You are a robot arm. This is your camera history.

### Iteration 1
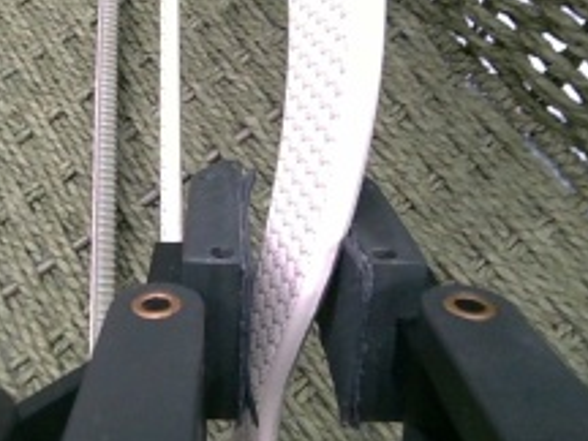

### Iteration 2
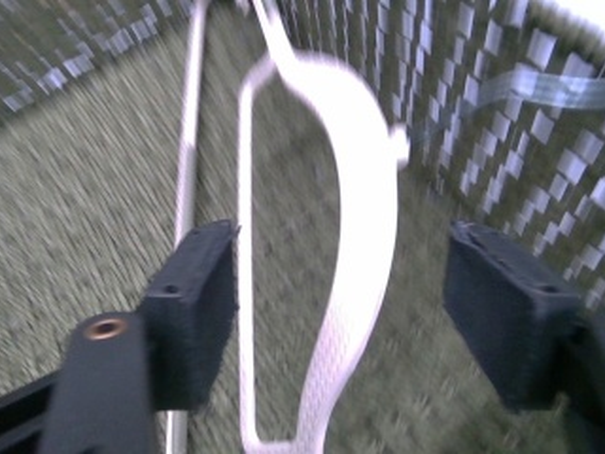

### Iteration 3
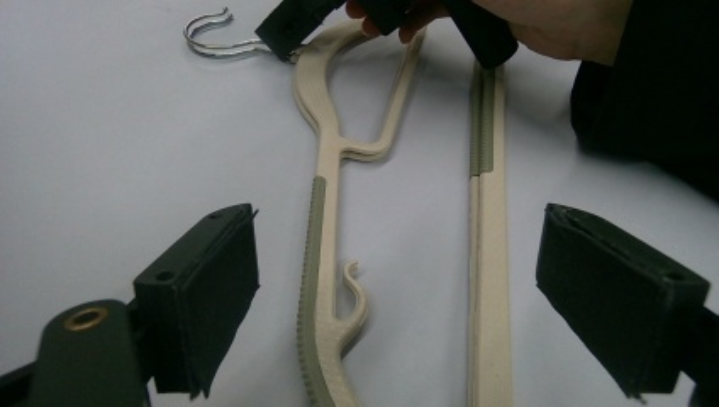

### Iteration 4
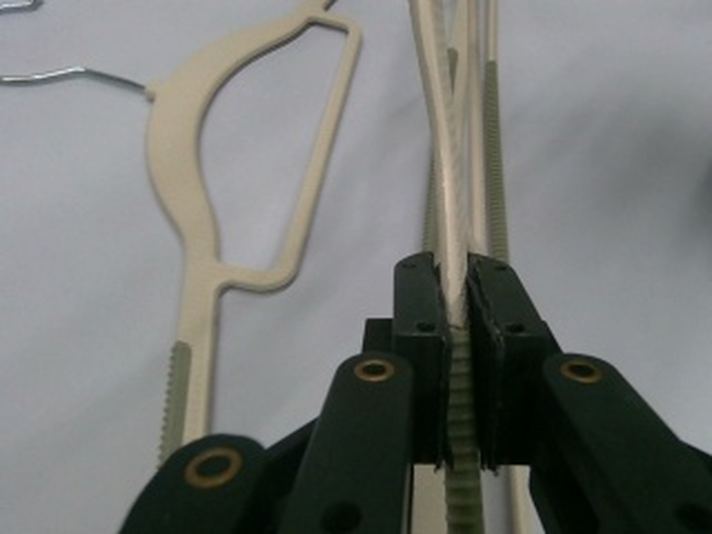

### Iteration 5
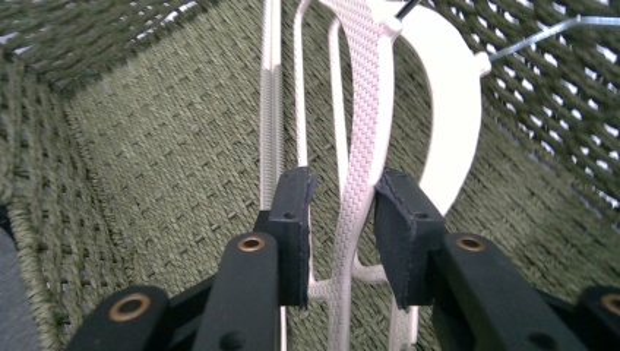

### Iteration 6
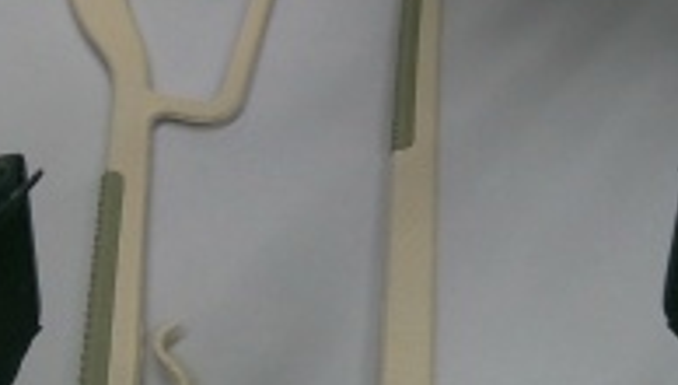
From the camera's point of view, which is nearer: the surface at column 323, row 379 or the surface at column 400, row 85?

the surface at column 323, row 379

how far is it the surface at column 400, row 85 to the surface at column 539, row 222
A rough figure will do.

6 centimetres

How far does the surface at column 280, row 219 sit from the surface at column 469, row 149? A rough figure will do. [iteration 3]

10 centimetres

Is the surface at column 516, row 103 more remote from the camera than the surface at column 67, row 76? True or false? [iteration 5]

false

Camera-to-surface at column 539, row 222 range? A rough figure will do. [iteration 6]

20 centimetres

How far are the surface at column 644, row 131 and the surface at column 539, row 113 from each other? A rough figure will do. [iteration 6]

3 centimetres

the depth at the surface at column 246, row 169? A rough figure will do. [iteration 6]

20 centimetres

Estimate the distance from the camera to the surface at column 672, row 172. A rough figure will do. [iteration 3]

19 centimetres

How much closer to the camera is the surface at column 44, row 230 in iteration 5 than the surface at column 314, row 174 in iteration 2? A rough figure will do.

6 centimetres

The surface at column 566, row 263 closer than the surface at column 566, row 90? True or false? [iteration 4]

true

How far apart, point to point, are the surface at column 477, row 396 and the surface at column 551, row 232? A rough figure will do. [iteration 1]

14 centimetres

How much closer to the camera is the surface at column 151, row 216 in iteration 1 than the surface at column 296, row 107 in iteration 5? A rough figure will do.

4 centimetres

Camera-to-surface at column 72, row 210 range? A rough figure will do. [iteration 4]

17 centimetres

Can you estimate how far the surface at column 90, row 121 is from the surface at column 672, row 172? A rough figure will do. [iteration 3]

30 centimetres

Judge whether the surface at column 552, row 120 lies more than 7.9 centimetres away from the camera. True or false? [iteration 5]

true

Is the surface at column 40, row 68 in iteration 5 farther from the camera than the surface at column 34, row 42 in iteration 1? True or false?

true

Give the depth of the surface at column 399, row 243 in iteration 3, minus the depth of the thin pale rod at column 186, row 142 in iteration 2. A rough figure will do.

-9 centimetres

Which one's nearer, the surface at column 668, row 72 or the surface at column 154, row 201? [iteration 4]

the surface at column 154, row 201

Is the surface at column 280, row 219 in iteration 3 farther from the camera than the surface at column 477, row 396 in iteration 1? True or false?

true

